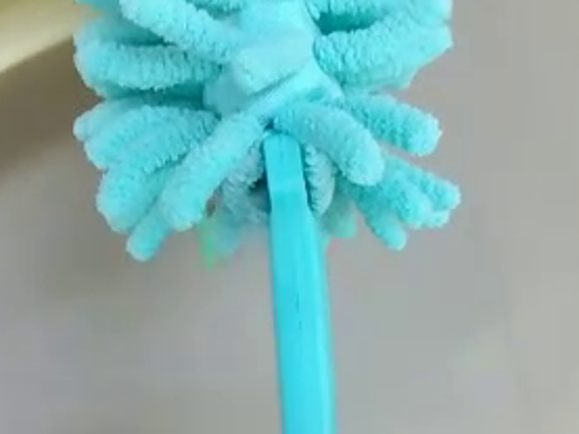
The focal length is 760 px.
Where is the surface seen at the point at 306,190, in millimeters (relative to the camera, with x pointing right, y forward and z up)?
(3, 136, 5)

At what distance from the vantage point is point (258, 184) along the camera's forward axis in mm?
140

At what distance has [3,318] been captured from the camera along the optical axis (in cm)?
34.1

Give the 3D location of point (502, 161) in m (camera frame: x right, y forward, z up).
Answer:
(0.124, 0.431, 0.034)

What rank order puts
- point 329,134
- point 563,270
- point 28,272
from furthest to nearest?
point 563,270 > point 28,272 > point 329,134

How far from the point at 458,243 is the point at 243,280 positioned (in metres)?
0.124

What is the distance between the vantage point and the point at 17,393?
0.337 metres

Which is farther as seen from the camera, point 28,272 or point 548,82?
point 548,82

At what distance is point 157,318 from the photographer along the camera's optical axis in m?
0.362

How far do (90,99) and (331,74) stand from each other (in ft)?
0.838

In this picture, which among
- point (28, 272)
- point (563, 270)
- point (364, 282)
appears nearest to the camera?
point (28, 272)

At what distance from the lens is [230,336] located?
37.0 centimetres

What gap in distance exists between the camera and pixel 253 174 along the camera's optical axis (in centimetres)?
13.7

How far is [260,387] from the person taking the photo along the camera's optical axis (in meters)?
0.371

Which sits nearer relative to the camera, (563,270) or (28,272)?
(28,272)

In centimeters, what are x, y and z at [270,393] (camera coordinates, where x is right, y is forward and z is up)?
(-0.9, 37.2, -8.8)

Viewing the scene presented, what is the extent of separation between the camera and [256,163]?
0.446 ft

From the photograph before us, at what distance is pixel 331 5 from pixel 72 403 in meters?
0.266

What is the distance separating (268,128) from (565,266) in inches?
13.57

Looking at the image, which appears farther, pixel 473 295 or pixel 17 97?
pixel 473 295

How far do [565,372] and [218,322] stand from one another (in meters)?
0.209

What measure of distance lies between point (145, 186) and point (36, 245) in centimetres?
23.5

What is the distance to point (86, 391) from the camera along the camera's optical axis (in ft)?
1.137
